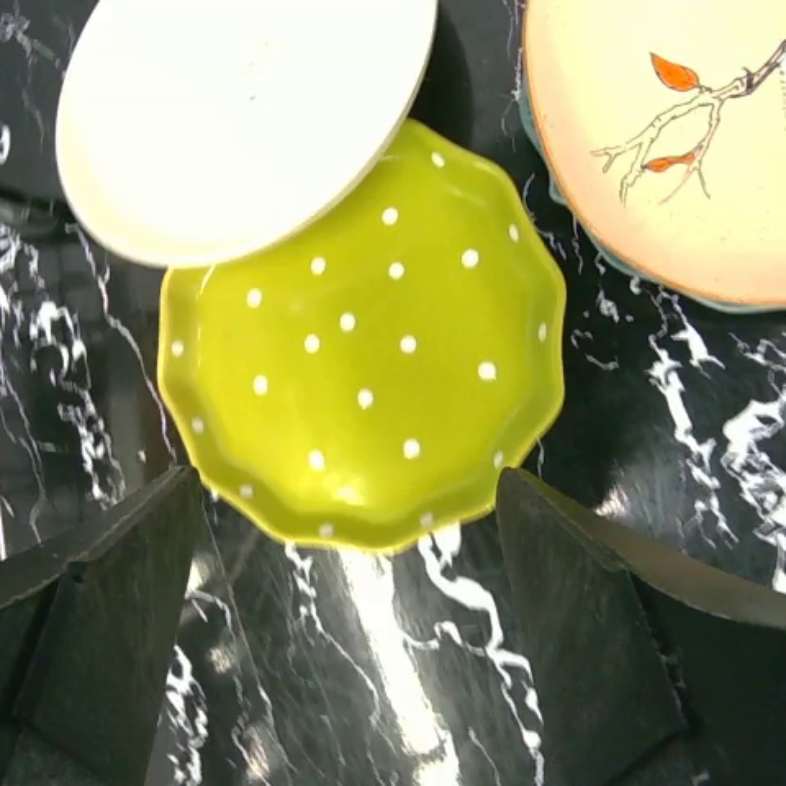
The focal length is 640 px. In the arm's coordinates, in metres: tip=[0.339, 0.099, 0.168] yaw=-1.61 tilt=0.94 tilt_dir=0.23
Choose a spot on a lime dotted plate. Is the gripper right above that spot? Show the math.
Lime dotted plate: pixel (356, 372)
Spot straight below the gripper: (461, 449)
Offset right in the picture ≈ -0.048 m
Offset up in the picture ≈ 0.035 m
Picture right, in the arm's axes = (cos(yaw), sin(yaw)) = (cos(-1.61), sin(-1.61)) = (-0.039, -0.999)
Picture up, in the arm's axes = (-sin(yaw), cos(yaw)) = (0.999, -0.039)
Move = offset right × picture right + offset up × picture up = -0.048 × (-0.039, -0.999) + 0.035 × (0.999, -0.039) = (0.037, 0.047) m
Goal = tip + move = (0.339, 0.099) + (0.037, 0.047) = (0.376, 0.146) m
Distance to move = √(0.037² + 0.047²) = 0.060 m
Lined up (within 0.02 m)? 0.060 ≥ 0.02, so no
